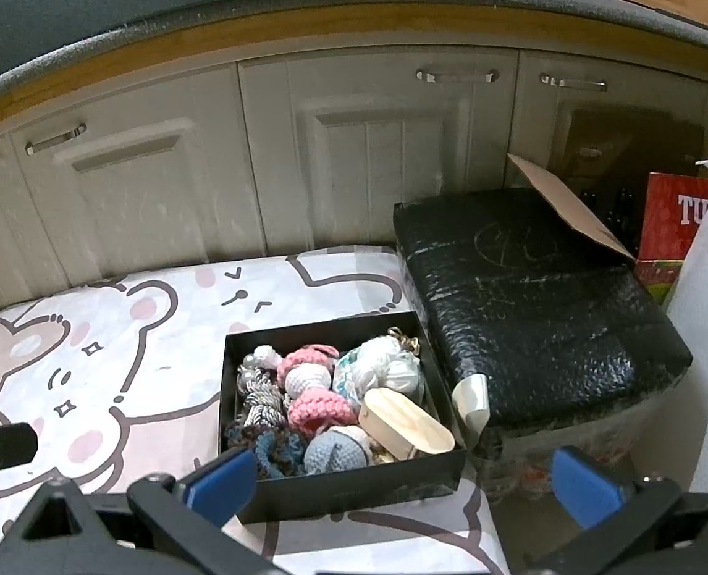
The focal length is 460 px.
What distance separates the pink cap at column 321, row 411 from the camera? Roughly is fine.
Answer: 377 millimetres
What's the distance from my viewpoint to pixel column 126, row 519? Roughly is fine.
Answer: 78 millimetres
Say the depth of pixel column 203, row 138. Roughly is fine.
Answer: 533 millimetres
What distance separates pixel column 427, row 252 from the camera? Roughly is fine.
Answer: 471 millimetres
